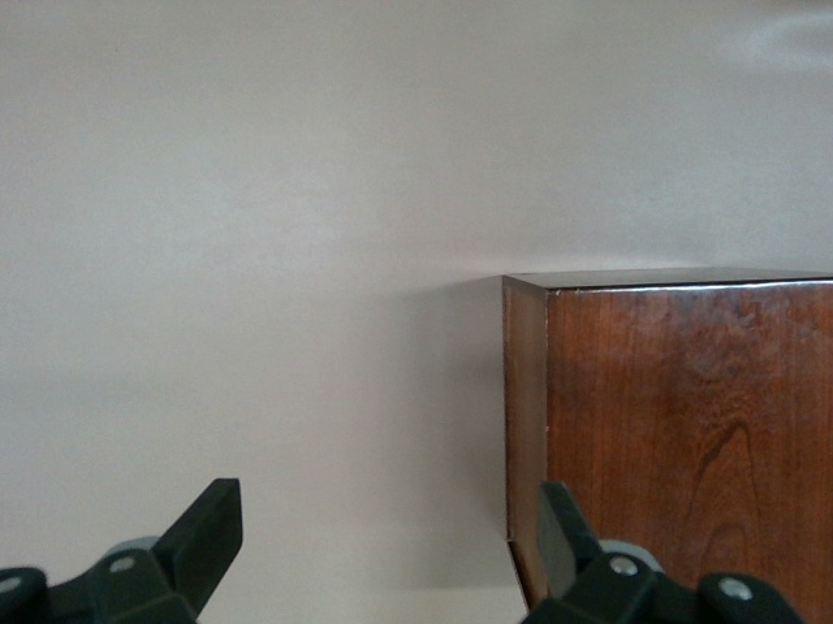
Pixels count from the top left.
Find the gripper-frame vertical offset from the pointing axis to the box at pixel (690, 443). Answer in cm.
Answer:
6.3 cm down
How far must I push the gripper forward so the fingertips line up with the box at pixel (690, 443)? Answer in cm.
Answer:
24.2 cm
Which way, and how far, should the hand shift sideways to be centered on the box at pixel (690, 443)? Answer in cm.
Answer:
23.1 cm right
